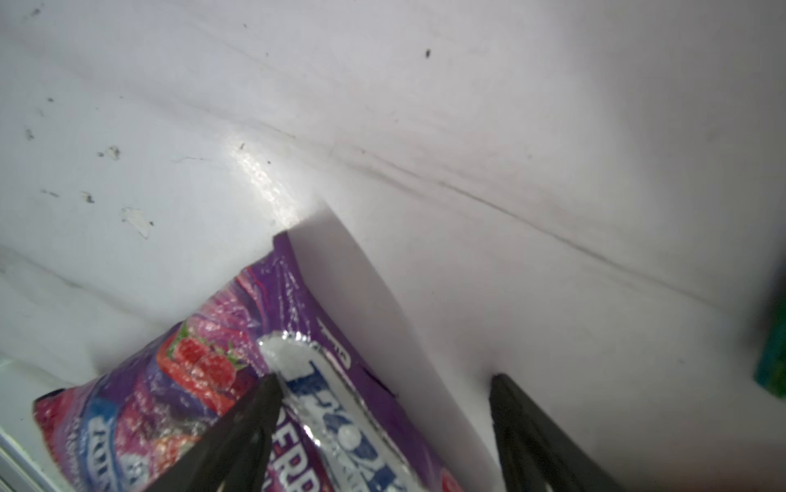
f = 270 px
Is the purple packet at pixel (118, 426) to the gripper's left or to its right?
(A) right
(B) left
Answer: (B) left
